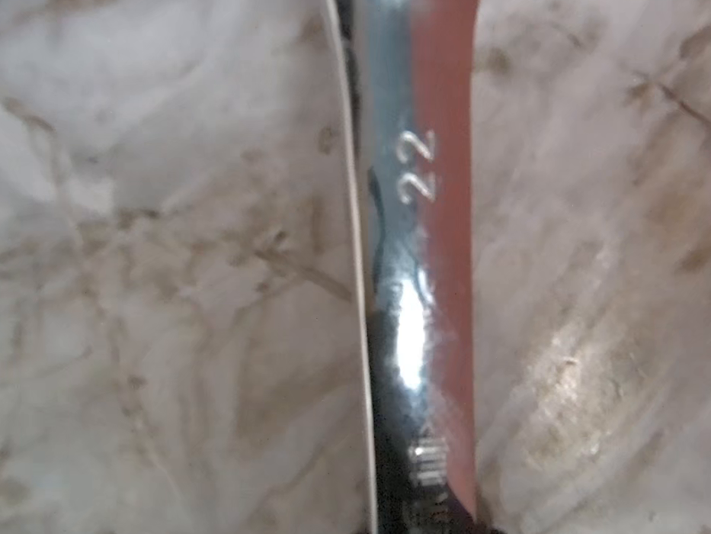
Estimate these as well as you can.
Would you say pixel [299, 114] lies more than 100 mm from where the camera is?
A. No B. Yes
A
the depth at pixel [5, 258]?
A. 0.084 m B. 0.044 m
A
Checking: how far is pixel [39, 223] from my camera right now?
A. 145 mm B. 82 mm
B
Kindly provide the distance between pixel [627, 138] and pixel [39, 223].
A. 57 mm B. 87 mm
B
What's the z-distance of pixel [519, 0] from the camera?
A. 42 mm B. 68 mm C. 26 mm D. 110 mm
B
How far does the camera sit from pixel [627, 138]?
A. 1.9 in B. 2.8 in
B
